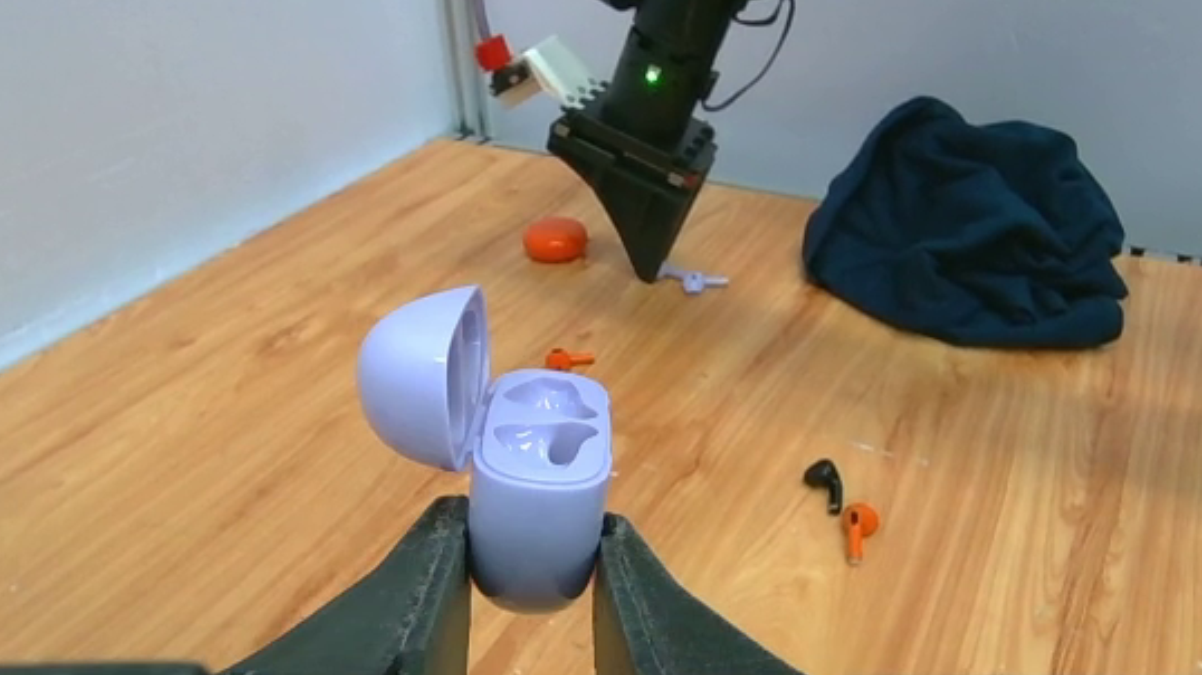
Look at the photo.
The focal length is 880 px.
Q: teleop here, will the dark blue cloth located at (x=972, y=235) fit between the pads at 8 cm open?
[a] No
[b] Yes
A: [a]
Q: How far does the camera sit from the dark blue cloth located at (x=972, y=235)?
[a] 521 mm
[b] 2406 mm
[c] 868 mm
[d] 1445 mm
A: [a]
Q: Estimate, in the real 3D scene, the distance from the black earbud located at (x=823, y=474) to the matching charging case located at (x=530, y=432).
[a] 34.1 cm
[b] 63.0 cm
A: [a]
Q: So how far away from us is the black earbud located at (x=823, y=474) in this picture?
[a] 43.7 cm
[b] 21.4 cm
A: [a]
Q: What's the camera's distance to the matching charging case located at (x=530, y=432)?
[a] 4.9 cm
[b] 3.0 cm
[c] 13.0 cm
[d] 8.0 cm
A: [c]
